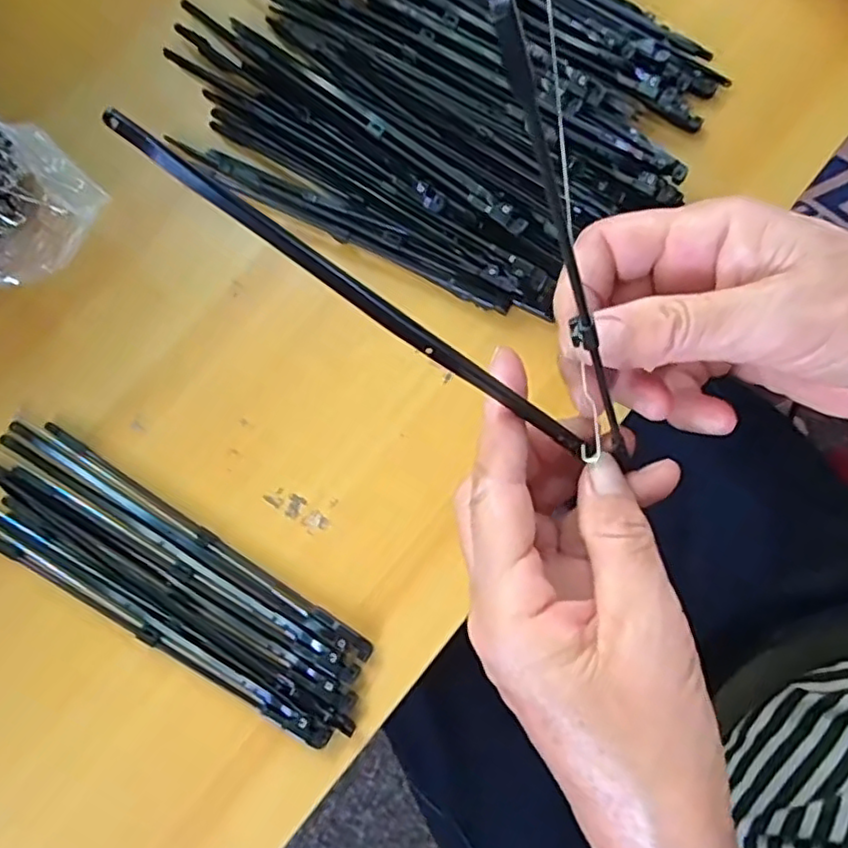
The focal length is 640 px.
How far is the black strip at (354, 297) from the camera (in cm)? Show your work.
Edge pixels: (103, 115), (582, 454)
True size ≈ 15.8 cm
Apparent size = √((582 - 103)² + (454 - 115)²) = 587 px
Distance = focal length × true size / apparent size = 640 × 15.8 / 587 = 17.2 cm
